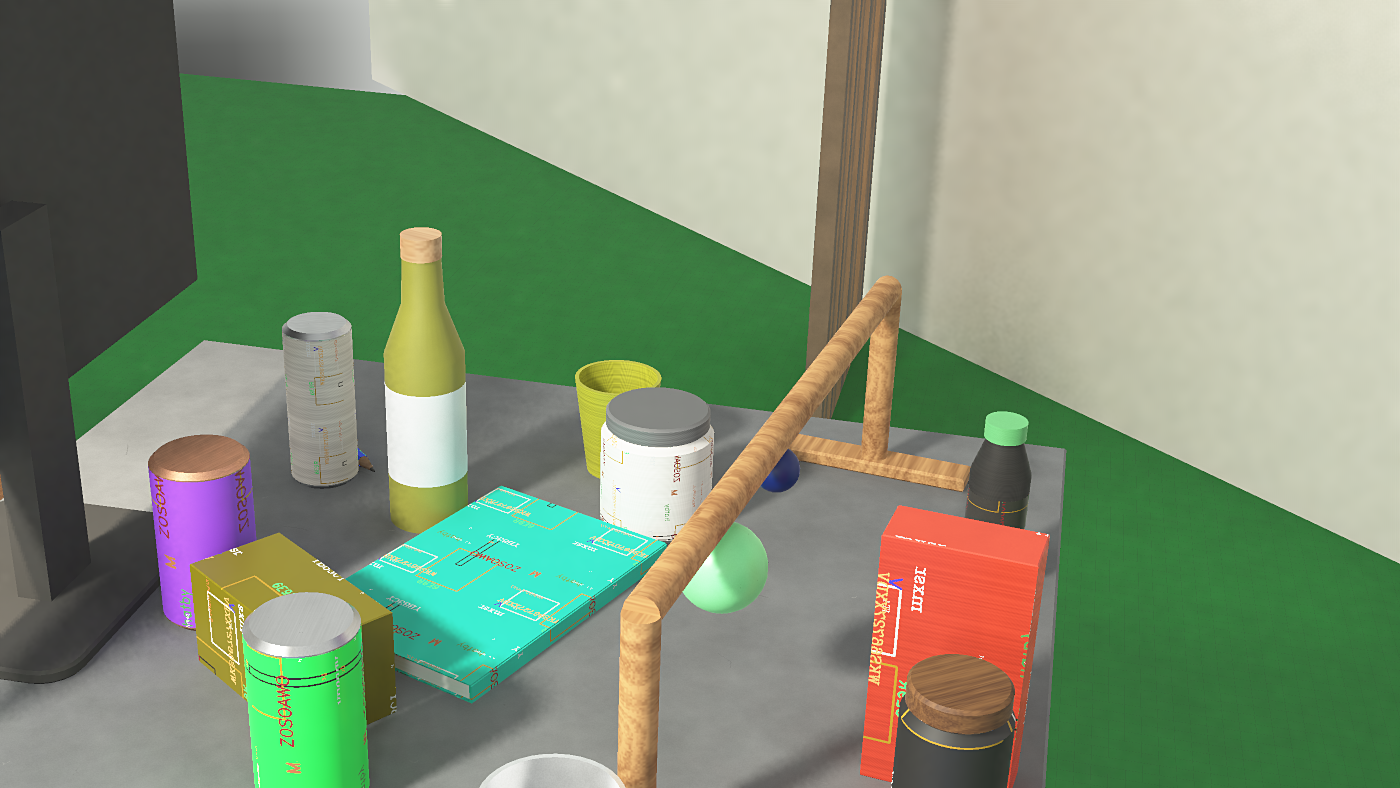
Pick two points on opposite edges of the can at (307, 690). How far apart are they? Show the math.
True size ~ 6.4 cm
Endpoints: (247, 694), (364, 688)
Apparent size = sqrt((364 - 247)**2 + (694 - 688)**2) = 117 px
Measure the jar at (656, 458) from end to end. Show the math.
True size ~ 11.7 cm
Endpoints: (655, 538), (658, 387)
Apparent size = sqrt((658 - 655)**2 + (538 - 387)**2) = 151 px
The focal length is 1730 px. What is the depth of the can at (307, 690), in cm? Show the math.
Depth = focal length * true size / apparent size = 1730 * 6.4 / 117 = 94.6 cm
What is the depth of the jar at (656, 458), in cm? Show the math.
Depth = focal length * true size / apparent size = 1730 * 11.7 / 151 = 134.0 cm
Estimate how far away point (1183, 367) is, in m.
3.377
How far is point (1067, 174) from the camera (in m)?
3.503
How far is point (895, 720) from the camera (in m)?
1.045
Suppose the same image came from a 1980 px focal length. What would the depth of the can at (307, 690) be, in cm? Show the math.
Depth = focal length * true size / apparent size = 1980 * 6.4 / 117 = 108.3 cm
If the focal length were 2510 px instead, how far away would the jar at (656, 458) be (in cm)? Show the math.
Depth = focal length * true size / apparent size = 2510 * 11.7 / 151 = 194.5 cm
